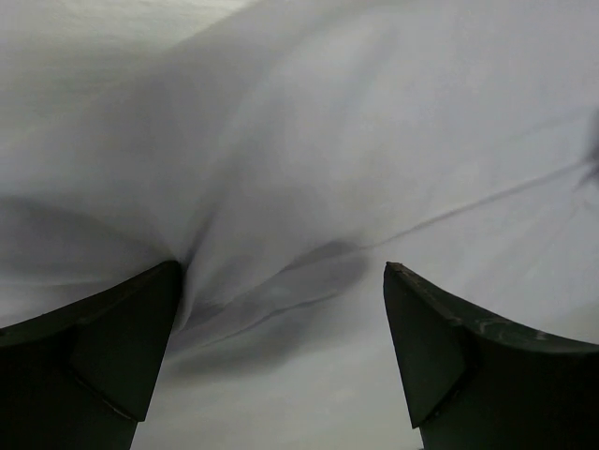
is the surface at (554, 63) further away than 70mm from cam
A: No
B: Yes
B: Yes
I need to know: is the surface at (74, 247) nearer the camera than the surface at (423, 249) is?
A: Yes
B: No
A: Yes
Which is nearer in depth, the surface at (358, 243) or the surface at (366, 20)?
A: the surface at (366, 20)
B: the surface at (358, 243)
A: the surface at (366, 20)
